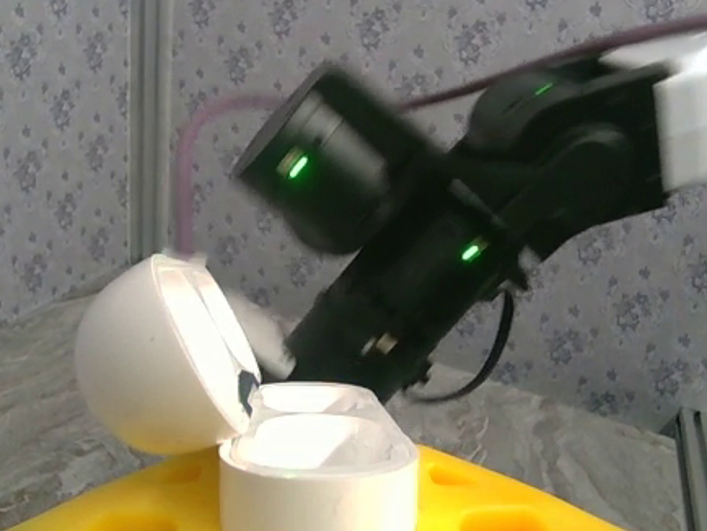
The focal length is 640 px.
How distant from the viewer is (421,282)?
0.257 metres

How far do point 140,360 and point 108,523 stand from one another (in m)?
0.019

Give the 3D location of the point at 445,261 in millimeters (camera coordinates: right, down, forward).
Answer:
(35, -2, 254)

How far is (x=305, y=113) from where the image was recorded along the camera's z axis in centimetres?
24.2

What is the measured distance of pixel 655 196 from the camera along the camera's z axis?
26.2cm

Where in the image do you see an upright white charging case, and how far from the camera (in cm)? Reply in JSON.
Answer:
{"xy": [313, 522], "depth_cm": 6.3}

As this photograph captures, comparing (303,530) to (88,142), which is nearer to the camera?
(303,530)

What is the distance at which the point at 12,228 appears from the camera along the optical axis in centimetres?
70.3

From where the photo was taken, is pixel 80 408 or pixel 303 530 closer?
pixel 303 530

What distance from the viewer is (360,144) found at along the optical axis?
24.4cm

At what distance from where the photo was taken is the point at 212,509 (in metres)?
0.075

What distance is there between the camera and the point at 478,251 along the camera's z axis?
9.97 inches

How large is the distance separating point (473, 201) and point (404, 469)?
186 mm

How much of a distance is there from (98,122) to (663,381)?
73.0cm

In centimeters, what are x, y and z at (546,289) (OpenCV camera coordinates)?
(21.5, 2.6, 74.1)

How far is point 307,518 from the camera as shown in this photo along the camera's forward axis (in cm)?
6.3

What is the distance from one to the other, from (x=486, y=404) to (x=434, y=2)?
43.9 centimetres

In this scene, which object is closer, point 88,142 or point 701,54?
point 701,54
